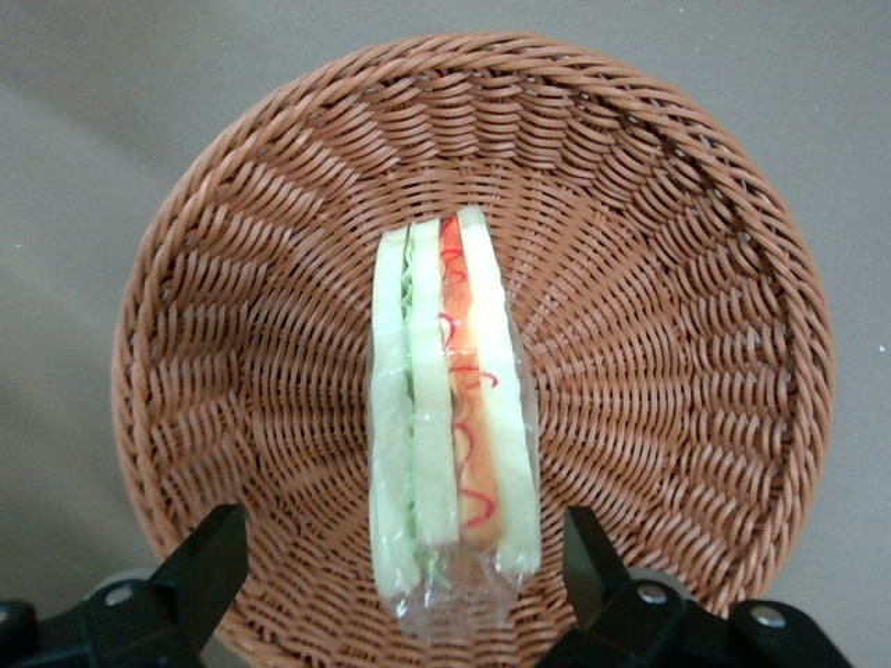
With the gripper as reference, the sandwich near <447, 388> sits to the right.
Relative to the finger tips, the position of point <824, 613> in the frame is lower.
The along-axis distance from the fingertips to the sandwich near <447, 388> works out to 1.8 cm.
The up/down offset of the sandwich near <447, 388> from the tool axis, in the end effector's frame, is 3.4 cm up.
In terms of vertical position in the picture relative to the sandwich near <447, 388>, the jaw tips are further down.
